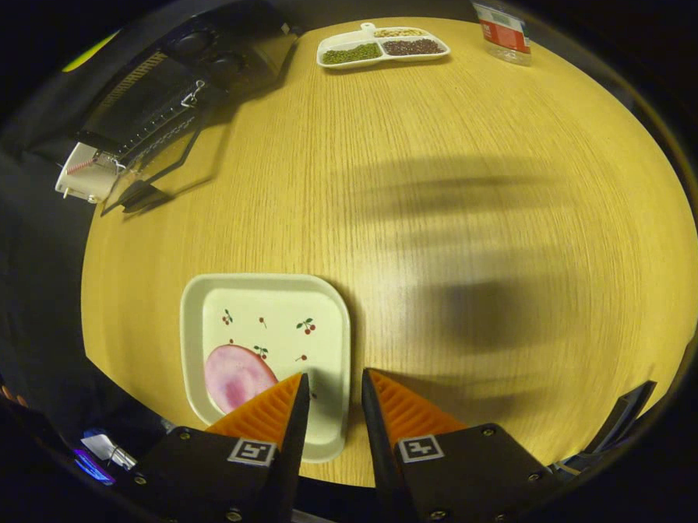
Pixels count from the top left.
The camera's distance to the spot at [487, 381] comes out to 12.3 cm.
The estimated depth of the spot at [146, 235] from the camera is 25.5 cm.
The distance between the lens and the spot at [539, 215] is 13.2 cm.
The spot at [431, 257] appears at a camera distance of 14.9 cm.
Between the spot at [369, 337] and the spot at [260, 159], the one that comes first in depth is the spot at [369, 337].
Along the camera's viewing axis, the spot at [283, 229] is 18.4 cm out.
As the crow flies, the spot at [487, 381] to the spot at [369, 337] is 8.6 cm.
